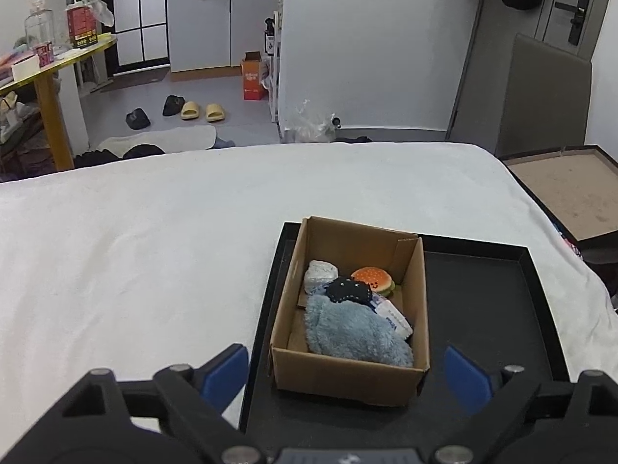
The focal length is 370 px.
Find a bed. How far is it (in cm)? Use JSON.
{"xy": [107, 253], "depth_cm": 50.4}
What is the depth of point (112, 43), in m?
0.79
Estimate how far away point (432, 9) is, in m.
1.38
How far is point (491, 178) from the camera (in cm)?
77.6
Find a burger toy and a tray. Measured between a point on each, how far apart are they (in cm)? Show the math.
Burger toy: pixel (373, 279), depth ≈ 47.0 cm
Tray: pixel (490, 298), depth ≈ 52.3 cm
Offset in the image plane ≈ 18.6 cm
Depth offset = 52.3 - 47.0 = 5.3 cm
Distance = √(offset in the image plane² + depth offset²) = √(18.6² + 5.3²) = 19.3 cm
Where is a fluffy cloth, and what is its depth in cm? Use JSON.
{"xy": [352, 335], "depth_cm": 37.1}
